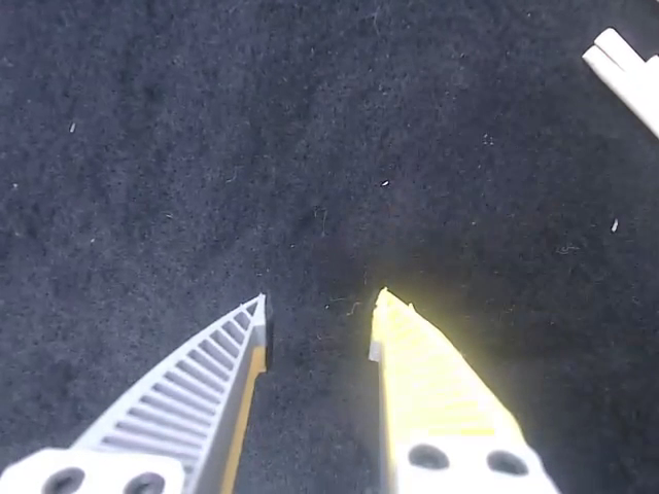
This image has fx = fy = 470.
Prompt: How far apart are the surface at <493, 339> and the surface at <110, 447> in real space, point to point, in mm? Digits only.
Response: 122

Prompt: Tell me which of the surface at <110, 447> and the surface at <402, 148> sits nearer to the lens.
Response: surface at <110, 447>

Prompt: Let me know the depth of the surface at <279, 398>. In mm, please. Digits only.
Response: 158

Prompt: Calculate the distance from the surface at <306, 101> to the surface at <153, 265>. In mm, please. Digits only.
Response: 72

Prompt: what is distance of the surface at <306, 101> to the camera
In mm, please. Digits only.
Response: 148

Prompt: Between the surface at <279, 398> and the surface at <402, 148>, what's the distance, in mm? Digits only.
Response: 92

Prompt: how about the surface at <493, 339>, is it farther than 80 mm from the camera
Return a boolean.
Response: true

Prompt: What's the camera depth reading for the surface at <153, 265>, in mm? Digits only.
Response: 154

